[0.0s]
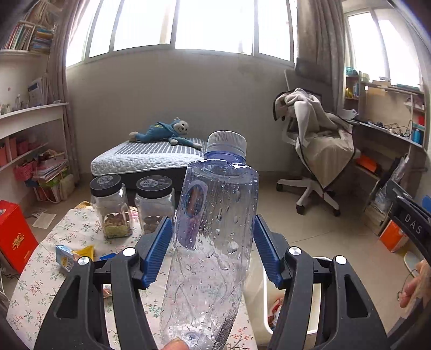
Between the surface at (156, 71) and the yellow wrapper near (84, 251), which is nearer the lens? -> The yellow wrapper near (84, 251).
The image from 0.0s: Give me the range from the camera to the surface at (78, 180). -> 43 inches.
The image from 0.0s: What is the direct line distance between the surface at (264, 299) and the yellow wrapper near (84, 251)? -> 18 inches.
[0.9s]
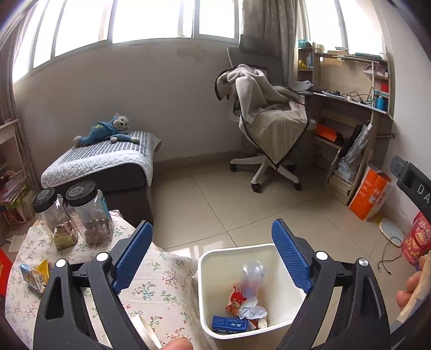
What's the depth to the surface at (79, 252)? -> 12 inches.
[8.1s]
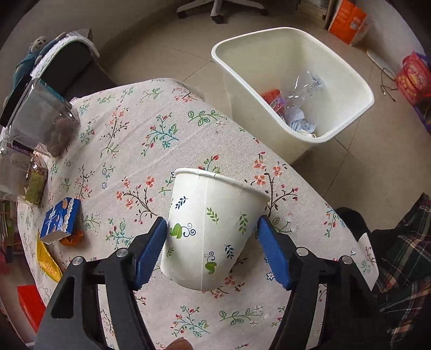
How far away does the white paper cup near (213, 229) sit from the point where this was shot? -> 4 inches.
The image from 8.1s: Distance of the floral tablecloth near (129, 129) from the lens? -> 7 inches.
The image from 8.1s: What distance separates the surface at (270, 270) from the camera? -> 5 inches.
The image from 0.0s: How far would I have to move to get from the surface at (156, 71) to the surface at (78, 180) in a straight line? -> 44 inches.
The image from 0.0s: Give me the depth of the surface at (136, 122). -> 43 inches.
